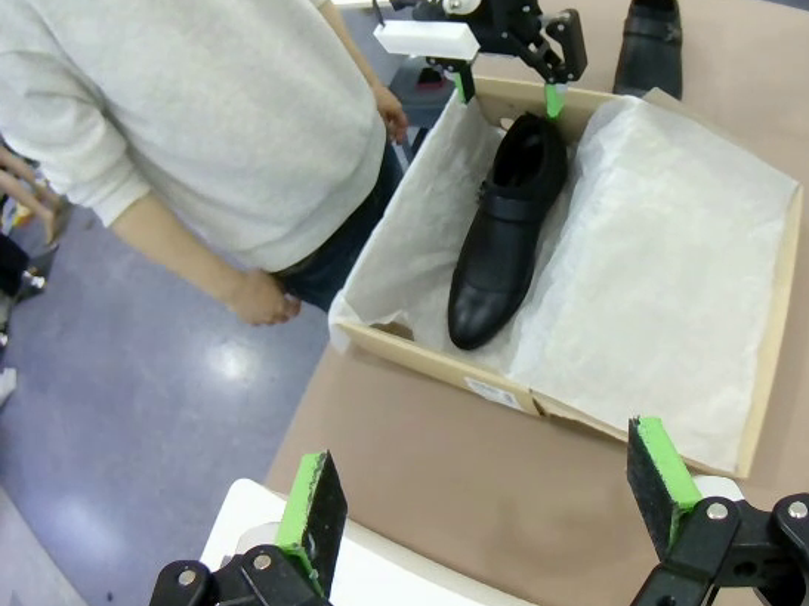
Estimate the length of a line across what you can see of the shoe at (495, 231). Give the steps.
Real size ~ 7.3 cm
Edge pixels: (472, 223), (535, 245)
Apparent size = sqrt((535 - 472)**2 + (245 - 223)**2) = 67 px
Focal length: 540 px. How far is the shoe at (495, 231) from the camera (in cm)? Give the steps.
Distance = focal length * real size / apparent size = 540 * 7.3 / 67 = 58.8 cm
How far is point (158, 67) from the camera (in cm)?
46.4
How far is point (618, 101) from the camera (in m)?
0.55
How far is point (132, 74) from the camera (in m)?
0.45
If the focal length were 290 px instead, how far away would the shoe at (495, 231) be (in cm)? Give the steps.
Distance = focal length * real size / apparent size = 290 * 7.3 / 67 = 31.6 cm
